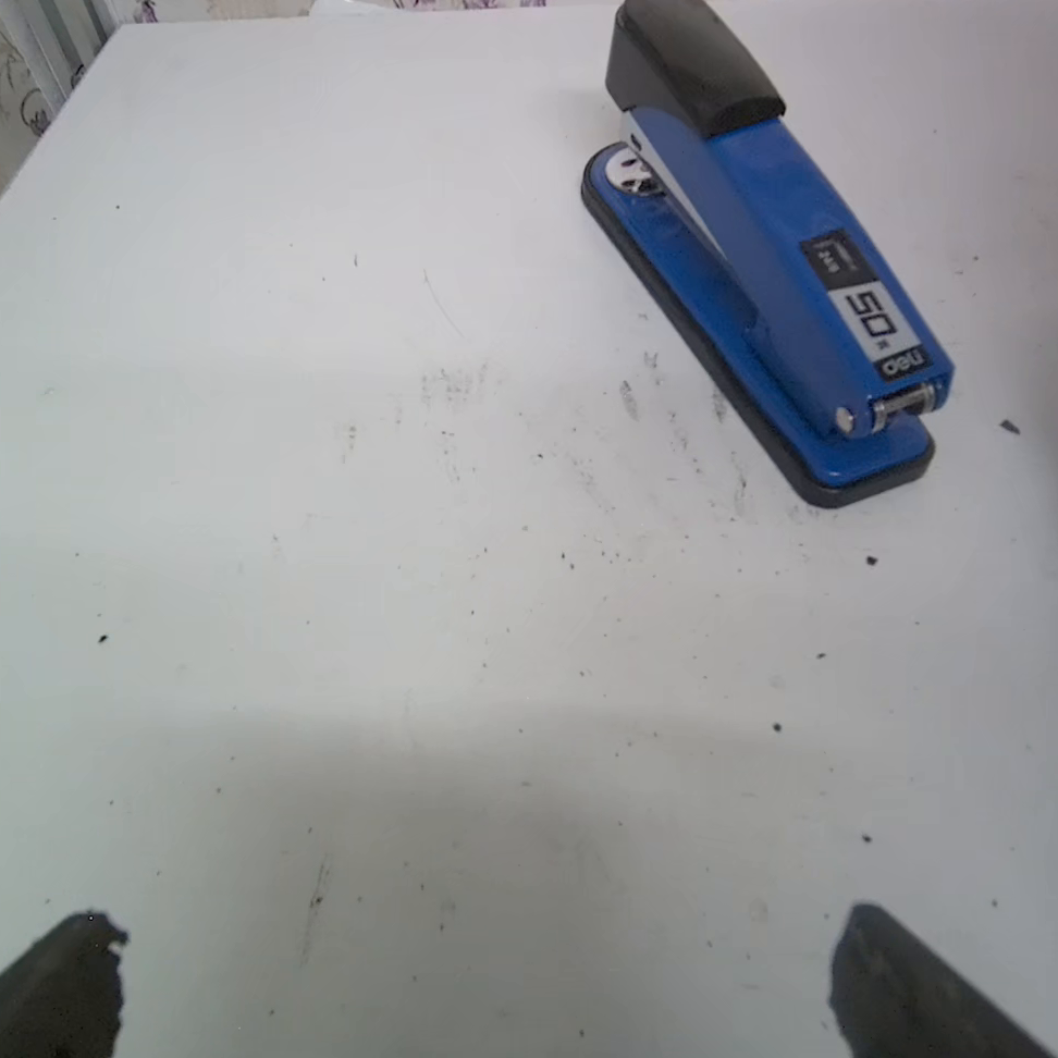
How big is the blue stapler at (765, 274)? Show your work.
True span ~ 14.7 cm
Edge pixels: (611, 43), (904, 481)
Apparent span = sqrt((904 - 611)**2 + (481 - 43)**2) = 527 px
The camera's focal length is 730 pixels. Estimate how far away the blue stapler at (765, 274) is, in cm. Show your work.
Distance = focal length * true span / apparent span = 730 * 14.7 / 527 = 20.4 cm
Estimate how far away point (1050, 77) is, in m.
0.281
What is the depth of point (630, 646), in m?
0.172
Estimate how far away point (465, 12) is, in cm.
35.2
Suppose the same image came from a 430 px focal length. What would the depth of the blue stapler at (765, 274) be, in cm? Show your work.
Distance = focal length * true span / apparent span = 430 * 14.7 / 527 = 12.0 cm
